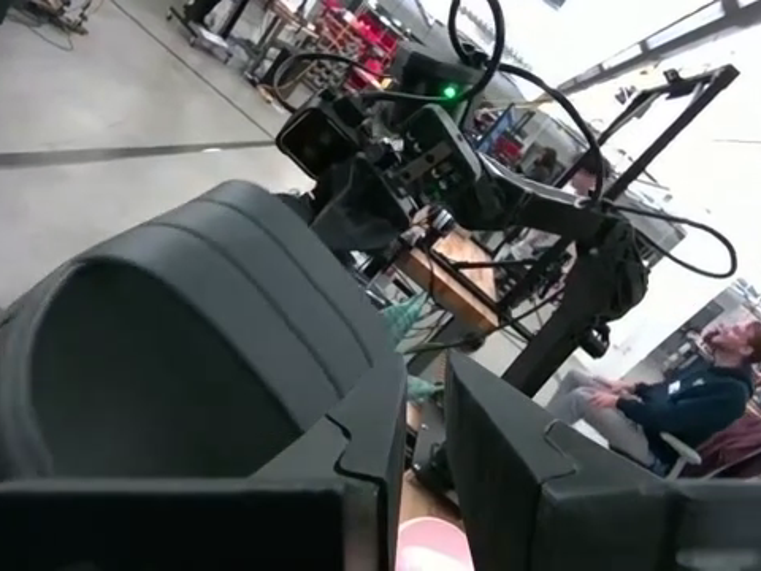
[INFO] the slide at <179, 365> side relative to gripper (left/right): left
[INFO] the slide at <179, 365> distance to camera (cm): 13.5
